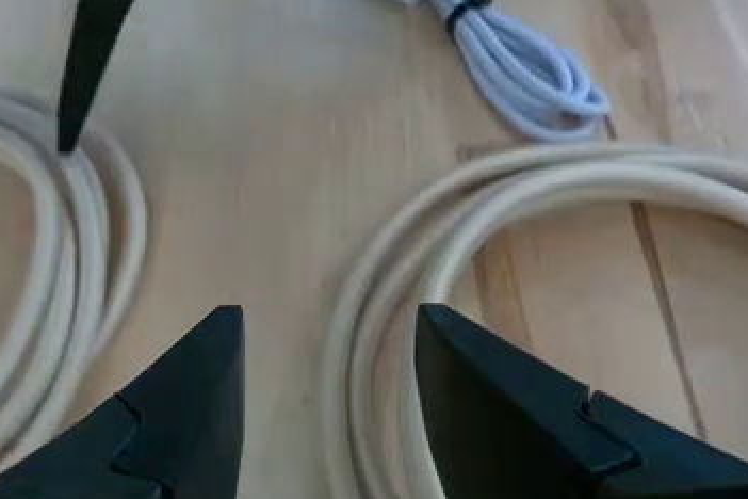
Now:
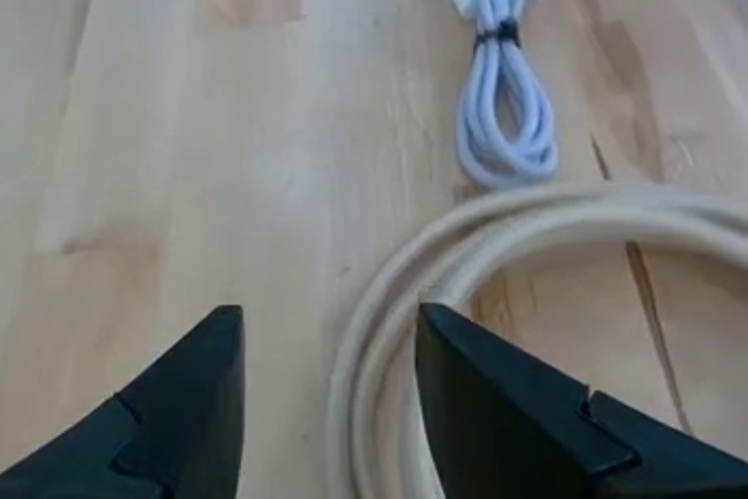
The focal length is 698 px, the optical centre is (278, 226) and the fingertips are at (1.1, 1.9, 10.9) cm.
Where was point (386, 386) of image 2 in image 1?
[385, 347]
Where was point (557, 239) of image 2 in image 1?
[559, 199]
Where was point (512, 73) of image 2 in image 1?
[512, 35]
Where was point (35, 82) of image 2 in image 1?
[30, 35]
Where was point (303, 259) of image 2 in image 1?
[303, 213]
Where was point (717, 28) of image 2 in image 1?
out of view
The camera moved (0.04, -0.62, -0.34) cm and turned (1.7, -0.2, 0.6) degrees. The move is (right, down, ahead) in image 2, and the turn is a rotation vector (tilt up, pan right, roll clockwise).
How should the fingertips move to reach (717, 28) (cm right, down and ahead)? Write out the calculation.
In image 1: out of view, so can't triangulate
Depth ≈ 22.6 cm
Right of the camera ≈ 14.4 cm
Down from the camera ≈ -6.5 cm
Offset = (right, down, depth) - fingertips = (14.4, -6.5, 22.6) - (1.1, 1.9, 10.9) = (13.3, -8.4, 11.7) cm
Would closing now pinch that exact spot? no
